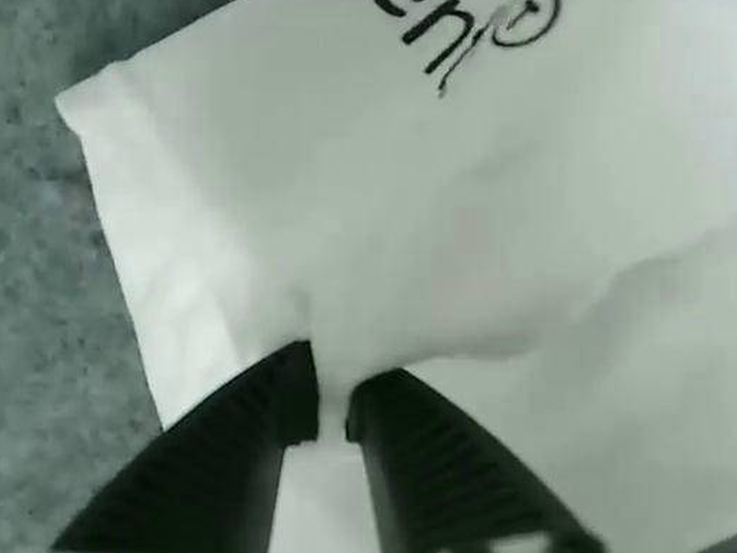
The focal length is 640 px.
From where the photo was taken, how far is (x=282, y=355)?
14.2 centimetres

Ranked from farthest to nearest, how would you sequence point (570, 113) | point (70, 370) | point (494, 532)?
point (70, 370), point (570, 113), point (494, 532)

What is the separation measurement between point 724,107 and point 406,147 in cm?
7.0

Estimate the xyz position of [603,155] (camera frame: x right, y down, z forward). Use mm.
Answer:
(53, -28, 146)

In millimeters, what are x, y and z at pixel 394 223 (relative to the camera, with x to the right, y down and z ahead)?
(6, -12, 148)

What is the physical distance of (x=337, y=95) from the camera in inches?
5.60

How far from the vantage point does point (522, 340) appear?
0.515 ft

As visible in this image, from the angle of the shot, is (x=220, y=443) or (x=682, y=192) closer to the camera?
(x=220, y=443)

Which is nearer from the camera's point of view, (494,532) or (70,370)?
(494,532)

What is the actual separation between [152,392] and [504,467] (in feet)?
0.336

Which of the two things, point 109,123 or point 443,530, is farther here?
point 109,123

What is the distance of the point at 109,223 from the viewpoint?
6.18 inches

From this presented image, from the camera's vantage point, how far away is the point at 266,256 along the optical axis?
0.151 metres

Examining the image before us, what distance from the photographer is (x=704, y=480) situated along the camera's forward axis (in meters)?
0.167

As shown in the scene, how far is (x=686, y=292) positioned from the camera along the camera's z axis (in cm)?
15.6

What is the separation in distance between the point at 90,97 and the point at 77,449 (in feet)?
0.319

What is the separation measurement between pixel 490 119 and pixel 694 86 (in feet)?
0.146

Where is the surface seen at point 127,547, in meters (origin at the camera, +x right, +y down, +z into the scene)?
(-0.032, 0.036, 0.088)

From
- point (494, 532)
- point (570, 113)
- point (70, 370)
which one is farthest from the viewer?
point (70, 370)

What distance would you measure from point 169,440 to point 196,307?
0.054 metres

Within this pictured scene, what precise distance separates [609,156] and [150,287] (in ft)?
0.377

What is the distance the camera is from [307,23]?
0.139m

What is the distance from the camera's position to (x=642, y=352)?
0.160m
